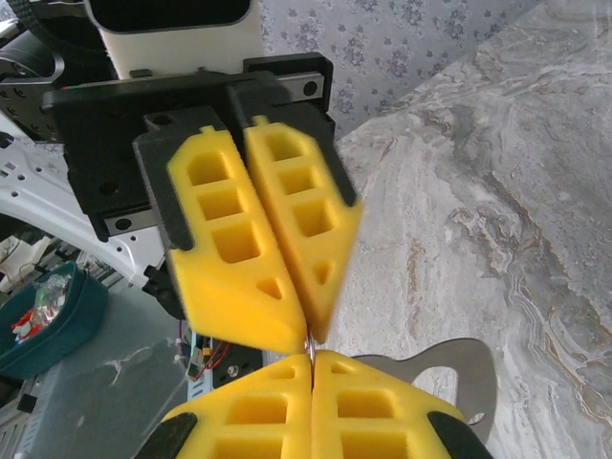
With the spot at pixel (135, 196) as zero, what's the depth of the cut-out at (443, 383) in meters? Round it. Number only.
0.19
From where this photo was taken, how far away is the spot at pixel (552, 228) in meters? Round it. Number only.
0.36
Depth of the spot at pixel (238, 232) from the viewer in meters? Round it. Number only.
0.10
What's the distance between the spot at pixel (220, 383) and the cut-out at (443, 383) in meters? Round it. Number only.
0.26
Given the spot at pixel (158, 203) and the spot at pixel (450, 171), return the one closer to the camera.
spot at pixel (158, 203)
